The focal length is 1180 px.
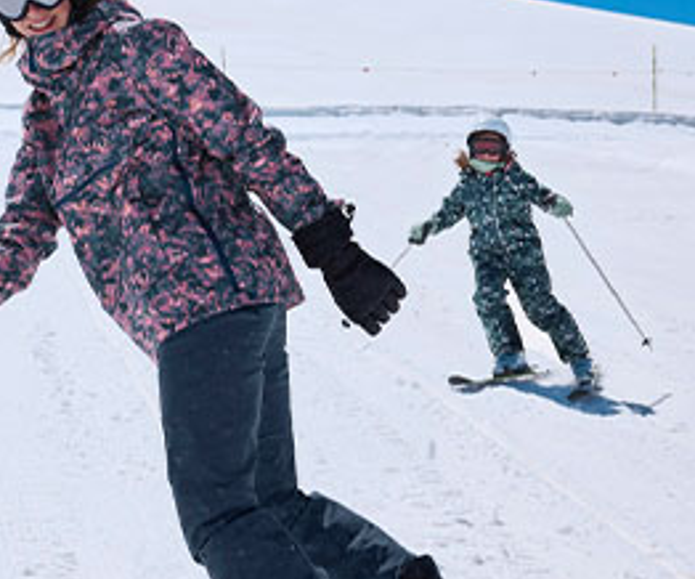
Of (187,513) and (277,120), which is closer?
(187,513)

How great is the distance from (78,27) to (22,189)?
398 mm

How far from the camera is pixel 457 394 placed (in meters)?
5.70

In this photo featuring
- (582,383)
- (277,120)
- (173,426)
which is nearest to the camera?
(173,426)

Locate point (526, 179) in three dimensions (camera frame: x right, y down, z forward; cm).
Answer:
(90, -55, 638)

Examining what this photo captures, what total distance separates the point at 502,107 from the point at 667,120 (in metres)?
3.72

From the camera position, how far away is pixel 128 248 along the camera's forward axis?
227 centimetres

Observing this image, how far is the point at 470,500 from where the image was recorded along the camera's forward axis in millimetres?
4121

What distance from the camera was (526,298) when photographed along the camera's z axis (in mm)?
6227

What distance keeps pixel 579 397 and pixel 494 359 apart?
0.94 metres

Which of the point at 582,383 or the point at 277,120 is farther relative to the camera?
the point at 277,120

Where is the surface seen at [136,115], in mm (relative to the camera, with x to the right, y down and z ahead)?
(-400, -329, 2255)

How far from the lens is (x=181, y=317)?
2.19 m

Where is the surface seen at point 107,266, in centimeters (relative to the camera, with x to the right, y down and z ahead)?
(-47, -5, 232)

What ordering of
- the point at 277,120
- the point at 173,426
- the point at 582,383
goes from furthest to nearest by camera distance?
the point at 277,120, the point at 582,383, the point at 173,426

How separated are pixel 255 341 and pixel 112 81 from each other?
561mm

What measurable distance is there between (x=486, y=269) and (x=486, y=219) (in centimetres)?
27

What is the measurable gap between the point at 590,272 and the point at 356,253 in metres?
6.65

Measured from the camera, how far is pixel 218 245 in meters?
2.24

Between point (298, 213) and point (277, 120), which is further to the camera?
point (277, 120)

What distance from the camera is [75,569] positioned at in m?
3.36

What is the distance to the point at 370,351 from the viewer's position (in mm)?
6563

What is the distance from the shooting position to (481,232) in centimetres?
637
